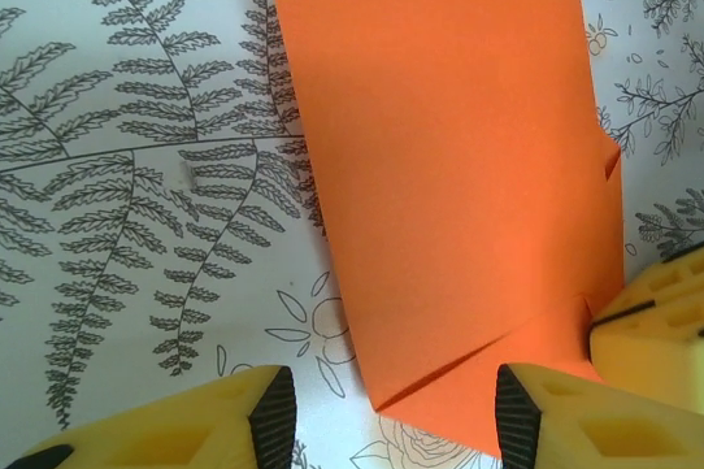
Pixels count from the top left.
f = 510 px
pre-approach end effector alignment for the orange paper sheet at column 466, row 166 (meters) ... 0.019 right; 0.022 up
the orange paper sheet at column 466, row 166 depth along approach from fingertips (meters) ... 0.055
